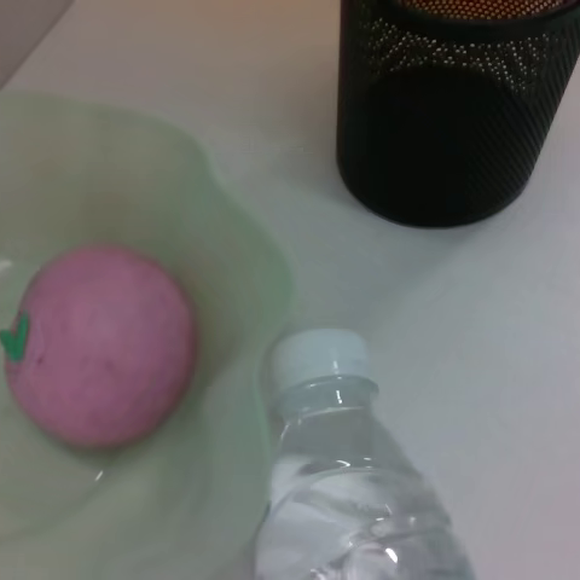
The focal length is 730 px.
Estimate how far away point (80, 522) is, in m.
0.255
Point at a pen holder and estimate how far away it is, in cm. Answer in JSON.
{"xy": [452, 90], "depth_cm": 22.7}
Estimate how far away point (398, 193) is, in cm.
28.0
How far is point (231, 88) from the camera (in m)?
0.341
